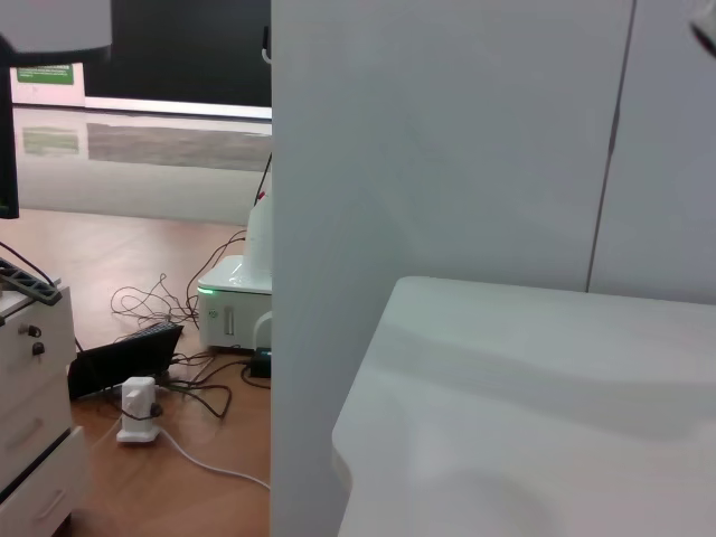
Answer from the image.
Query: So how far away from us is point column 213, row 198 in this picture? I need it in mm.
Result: Approximately 3343 mm.
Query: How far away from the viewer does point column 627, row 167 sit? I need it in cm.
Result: Approximately 72.8 cm.
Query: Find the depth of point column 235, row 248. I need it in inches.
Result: Approximately 111.7 in.
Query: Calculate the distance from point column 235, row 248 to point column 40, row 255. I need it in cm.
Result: Approximately 73.4 cm.
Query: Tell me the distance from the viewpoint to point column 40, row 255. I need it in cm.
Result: Approximately 262.6 cm.
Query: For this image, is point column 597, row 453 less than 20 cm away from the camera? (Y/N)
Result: N.
